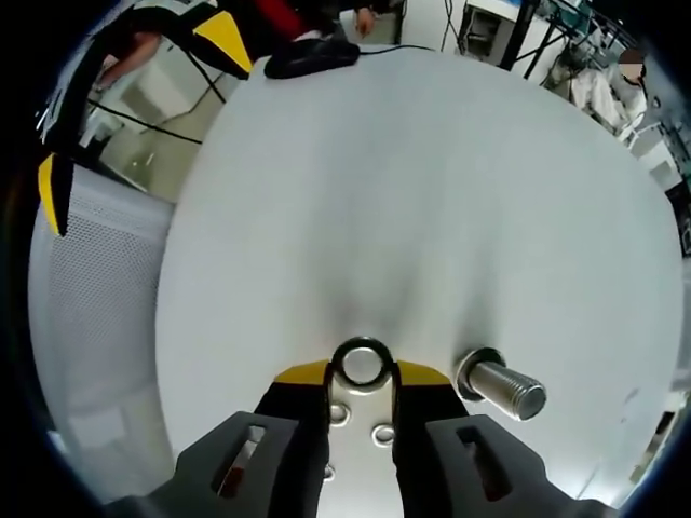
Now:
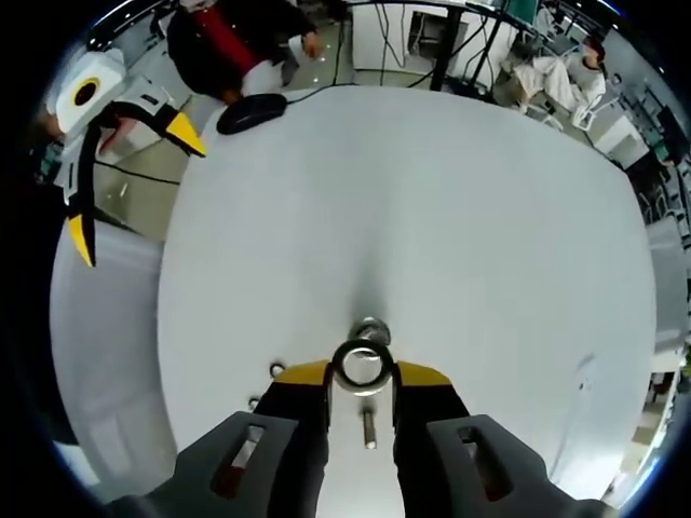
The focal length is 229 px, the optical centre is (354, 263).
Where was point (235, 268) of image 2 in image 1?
[275, 249]
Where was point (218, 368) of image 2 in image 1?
[235, 391]
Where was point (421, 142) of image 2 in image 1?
[520, 127]
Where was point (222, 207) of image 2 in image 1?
[262, 161]
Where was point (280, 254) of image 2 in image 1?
[349, 236]
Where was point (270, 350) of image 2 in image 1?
hidden
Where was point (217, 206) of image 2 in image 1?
[254, 160]
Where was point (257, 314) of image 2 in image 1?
[304, 325]
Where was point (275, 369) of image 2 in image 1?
hidden
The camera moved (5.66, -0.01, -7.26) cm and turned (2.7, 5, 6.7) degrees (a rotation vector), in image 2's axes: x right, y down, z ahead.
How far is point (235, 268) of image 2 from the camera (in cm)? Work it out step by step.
Match in image 1: (275, 249)
Lens distortion: too large to triangulate
Depth by eye ≈ 21.9 cm
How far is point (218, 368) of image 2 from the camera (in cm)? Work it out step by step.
Match in image 1: (235, 391)
Lens distortion: too large to triangulate
Depth by eye ≈ 19.5 cm
